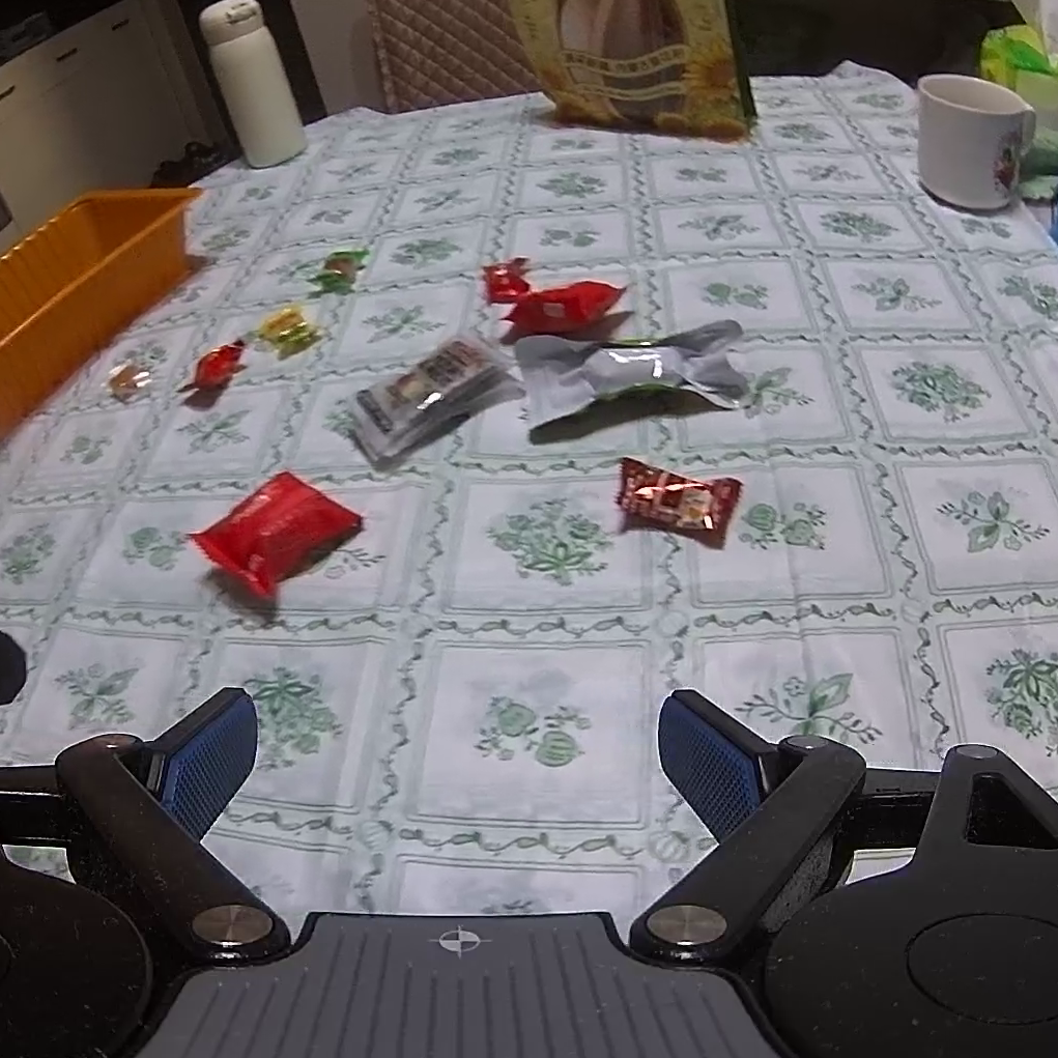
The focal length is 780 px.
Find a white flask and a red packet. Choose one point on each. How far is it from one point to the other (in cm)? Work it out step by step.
White flask: pixel (244, 54), depth ≈ 64.6 cm
Red packet: pixel (284, 521), depth ≈ 33.8 cm
Offset across the image ≈ 47.7 cm
Depth offset = 64.6 - 33.8 = 30.8 cm
Total distance = √(offset across the image² + depth offset²) = √(47.7² + 30.8²) = 56.8 cm
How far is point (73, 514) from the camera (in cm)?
41.7
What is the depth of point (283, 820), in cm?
26.8
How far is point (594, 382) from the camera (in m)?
0.369
